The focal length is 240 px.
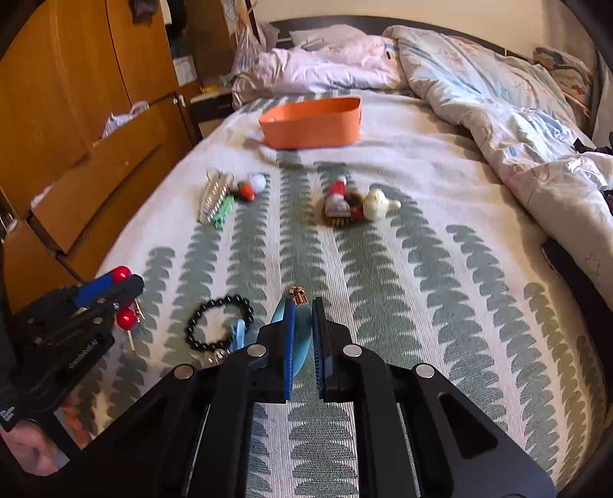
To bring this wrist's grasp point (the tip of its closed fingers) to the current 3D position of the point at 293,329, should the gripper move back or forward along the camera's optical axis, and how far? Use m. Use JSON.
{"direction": "back", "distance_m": 0.033}

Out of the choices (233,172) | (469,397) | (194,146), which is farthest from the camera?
(194,146)

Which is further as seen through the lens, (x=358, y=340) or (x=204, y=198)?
(x=204, y=198)

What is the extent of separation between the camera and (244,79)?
0.798 meters

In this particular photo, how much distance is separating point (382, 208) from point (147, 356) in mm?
290

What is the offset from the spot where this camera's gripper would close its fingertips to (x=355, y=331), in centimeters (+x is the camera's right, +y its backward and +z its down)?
(4.2, -5.0, 3.2)

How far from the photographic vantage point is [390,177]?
313 millimetres

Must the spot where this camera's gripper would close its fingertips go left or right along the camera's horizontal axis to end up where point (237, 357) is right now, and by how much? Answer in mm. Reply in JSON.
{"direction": "left", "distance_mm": 24}

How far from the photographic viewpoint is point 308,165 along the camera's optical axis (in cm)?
36.0

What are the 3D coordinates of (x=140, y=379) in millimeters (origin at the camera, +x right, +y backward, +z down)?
(-161, -166, 132)

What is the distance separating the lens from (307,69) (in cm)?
69.0

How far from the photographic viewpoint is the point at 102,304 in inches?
4.37

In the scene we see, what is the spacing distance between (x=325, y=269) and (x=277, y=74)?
0.834 meters

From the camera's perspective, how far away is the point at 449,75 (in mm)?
625

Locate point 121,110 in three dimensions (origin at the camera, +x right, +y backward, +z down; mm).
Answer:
(-933, -801, -700)

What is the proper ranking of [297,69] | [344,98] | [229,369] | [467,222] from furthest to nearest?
[297,69] → [344,98] → [467,222] → [229,369]

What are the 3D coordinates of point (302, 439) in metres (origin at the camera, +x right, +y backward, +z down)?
(0.000, -0.131, 0.141)

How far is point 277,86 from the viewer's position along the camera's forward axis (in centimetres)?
74.2

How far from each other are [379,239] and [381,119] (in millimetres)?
428

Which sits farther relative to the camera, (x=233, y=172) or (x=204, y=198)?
(x=233, y=172)

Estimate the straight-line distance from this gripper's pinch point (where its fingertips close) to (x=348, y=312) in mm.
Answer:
75

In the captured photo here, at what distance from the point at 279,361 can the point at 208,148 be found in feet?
1.788

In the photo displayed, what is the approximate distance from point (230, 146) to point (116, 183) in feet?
2.181

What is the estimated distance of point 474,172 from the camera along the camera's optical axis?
1.017ft

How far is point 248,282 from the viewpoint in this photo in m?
0.243

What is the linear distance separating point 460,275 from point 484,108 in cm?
43.3
